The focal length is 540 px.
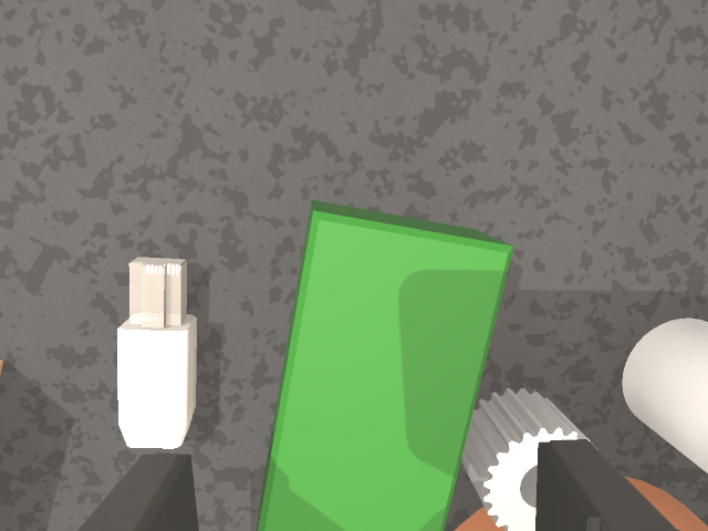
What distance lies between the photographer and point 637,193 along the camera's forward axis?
14.2 cm

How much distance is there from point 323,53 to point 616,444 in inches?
5.34

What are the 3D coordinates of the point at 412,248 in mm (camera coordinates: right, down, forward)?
(12, -4, 110)

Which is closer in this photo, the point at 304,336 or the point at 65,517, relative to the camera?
the point at 304,336

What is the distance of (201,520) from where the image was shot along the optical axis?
0.150 meters

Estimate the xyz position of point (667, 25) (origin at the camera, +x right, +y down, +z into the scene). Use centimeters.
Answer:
(7.8, -6.0, 13.4)

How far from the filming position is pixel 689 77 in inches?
5.39

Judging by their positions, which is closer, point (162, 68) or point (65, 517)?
point (162, 68)

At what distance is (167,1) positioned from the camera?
0.122 meters

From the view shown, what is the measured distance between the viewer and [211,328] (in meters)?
0.139

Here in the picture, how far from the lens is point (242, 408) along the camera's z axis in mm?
144

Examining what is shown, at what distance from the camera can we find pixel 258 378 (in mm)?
143

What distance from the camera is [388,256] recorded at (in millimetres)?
110

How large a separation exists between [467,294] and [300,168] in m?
0.052

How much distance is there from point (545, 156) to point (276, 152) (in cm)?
6.8

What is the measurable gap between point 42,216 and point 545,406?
0.136m
